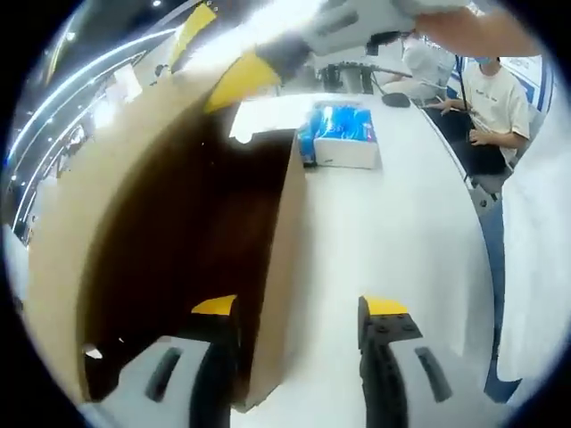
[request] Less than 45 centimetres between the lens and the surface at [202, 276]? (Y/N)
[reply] Y
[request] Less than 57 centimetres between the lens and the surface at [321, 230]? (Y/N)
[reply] Y
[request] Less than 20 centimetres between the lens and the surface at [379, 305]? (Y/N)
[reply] Y
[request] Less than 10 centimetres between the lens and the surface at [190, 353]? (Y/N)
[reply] Y
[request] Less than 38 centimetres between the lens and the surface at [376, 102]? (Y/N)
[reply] N
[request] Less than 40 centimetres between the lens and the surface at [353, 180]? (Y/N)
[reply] Y
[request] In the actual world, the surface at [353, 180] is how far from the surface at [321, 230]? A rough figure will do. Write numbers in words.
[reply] Eleven centimetres
